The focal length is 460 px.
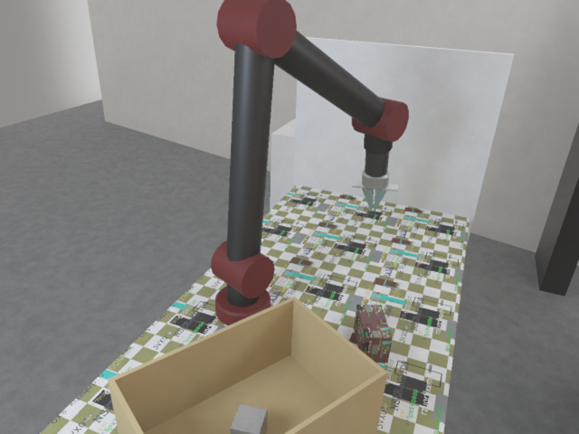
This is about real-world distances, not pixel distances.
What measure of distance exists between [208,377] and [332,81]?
1.701 ft

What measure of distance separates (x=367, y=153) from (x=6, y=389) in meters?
1.78

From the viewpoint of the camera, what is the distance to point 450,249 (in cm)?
113.7

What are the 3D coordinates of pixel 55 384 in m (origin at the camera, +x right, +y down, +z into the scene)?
(-0.963, 0.691, 1.892)

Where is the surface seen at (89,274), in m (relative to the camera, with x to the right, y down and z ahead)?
(-1.130, 0.324, 2.593)

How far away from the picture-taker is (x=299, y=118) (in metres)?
1.36

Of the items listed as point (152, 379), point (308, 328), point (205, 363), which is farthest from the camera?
point (308, 328)

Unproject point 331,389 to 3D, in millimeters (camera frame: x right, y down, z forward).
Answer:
(66, 269, 717)

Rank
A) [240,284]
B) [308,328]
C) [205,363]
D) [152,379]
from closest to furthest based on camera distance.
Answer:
[152,379], [205,363], [308,328], [240,284]

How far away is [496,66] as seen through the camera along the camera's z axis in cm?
111.4

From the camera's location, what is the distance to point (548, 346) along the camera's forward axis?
2.20m

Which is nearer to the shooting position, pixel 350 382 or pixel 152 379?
pixel 152 379

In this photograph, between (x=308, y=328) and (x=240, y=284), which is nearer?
(x=308, y=328)

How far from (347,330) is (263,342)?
195 millimetres

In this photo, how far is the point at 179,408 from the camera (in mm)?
672

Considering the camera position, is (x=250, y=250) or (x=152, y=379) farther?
(x=250, y=250)

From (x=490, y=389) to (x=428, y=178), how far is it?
1.17 m

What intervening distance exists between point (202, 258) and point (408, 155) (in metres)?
1.78

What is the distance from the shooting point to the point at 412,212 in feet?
4.32

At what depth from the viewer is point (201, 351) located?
0.65 m

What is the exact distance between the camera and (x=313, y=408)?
694mm

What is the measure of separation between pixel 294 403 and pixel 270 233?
534 millimetres

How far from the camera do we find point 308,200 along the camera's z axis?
1.36 meters
